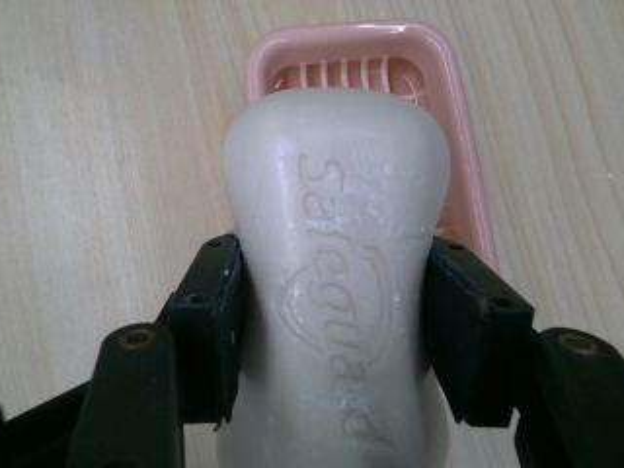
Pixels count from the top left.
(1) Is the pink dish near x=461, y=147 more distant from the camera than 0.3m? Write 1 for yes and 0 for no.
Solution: 0
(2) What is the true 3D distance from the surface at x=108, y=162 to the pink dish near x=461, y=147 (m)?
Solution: roughly 0.148m
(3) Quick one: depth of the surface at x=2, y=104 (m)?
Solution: Approximately 0.180m.
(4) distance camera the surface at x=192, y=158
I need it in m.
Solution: Around 0.185m.
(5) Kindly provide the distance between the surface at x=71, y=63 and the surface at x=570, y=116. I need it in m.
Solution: That's roughly 0.235m.
